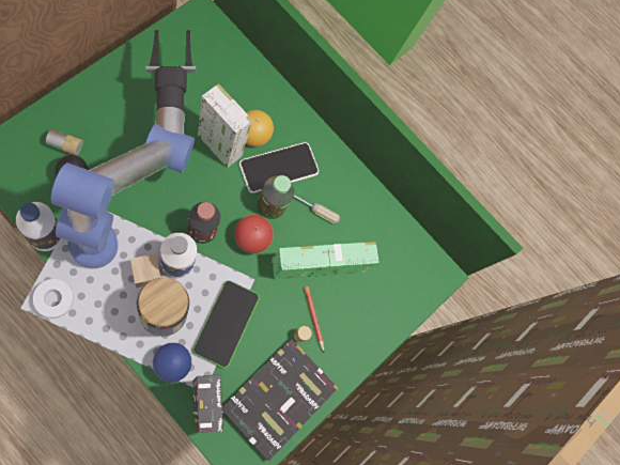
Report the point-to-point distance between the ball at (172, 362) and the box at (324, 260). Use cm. 33
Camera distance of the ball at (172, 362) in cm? 107
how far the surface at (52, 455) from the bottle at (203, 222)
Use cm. 106
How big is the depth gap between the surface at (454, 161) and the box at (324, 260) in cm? 112
